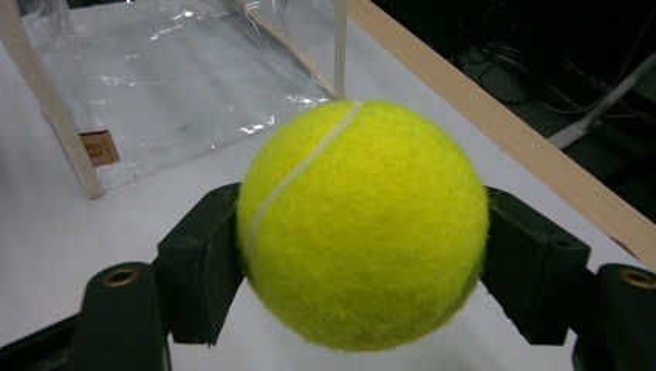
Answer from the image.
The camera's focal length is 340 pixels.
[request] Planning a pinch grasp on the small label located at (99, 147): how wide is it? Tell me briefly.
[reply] 1.8 centimeters or so.
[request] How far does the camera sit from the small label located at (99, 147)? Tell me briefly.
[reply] 23.4 centimeters from the camera.
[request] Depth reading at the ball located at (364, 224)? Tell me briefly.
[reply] About 6.7 centimeters from the camera.
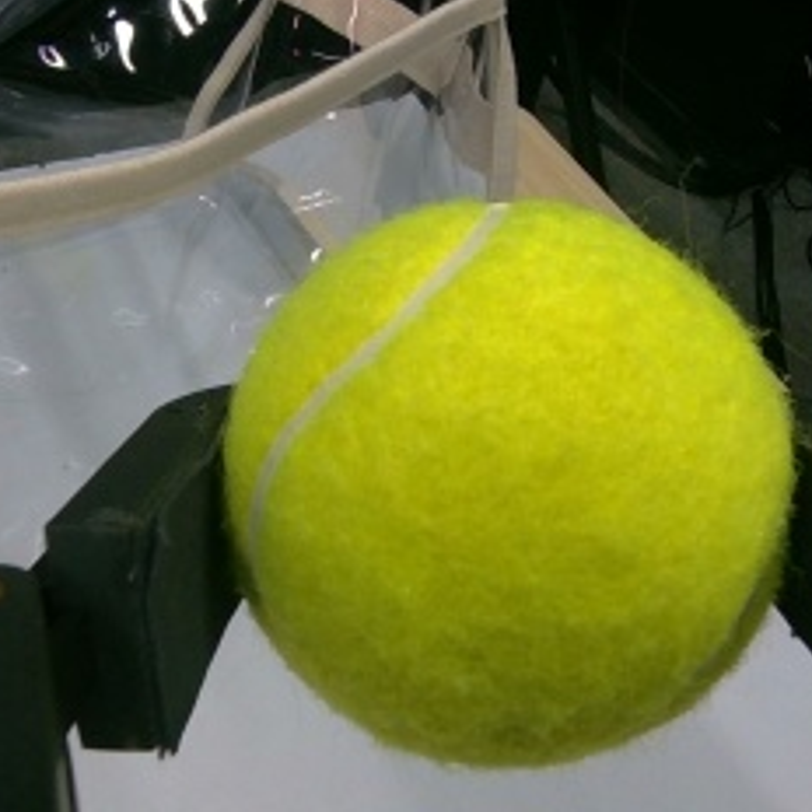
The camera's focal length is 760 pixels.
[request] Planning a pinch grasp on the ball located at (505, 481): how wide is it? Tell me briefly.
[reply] 5.9 centimeters or so.
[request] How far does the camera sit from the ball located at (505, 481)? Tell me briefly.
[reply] 6.8 centimeters from the camera.
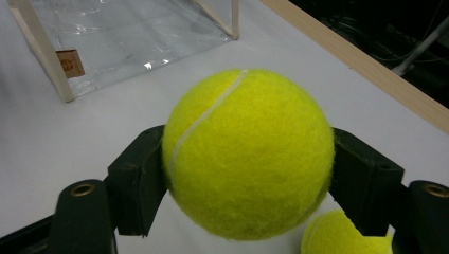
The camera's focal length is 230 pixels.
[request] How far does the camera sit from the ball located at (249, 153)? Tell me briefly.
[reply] 6.7 centimeters from the camera.
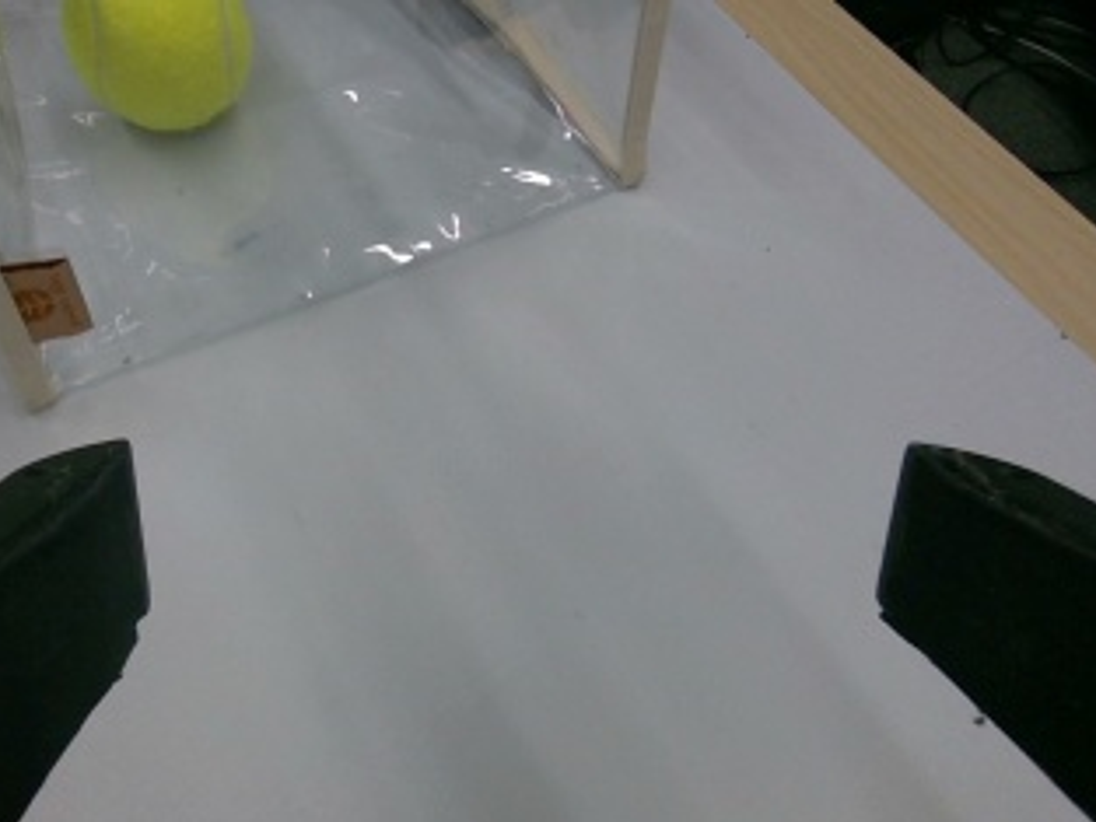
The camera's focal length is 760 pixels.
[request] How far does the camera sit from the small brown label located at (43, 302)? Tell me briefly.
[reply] 21.8 centimeters from the camera.
